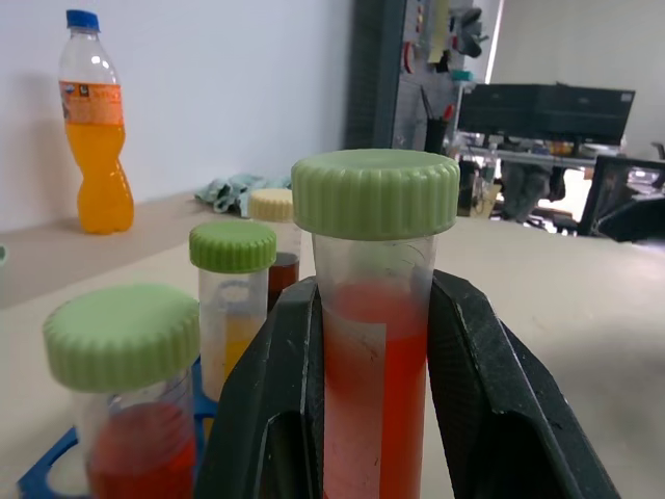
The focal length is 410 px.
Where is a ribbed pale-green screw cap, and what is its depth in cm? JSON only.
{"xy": [364, 194], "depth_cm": 7.0}
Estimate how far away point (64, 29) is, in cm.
48.1
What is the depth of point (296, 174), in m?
0.08
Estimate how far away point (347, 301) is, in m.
0.08
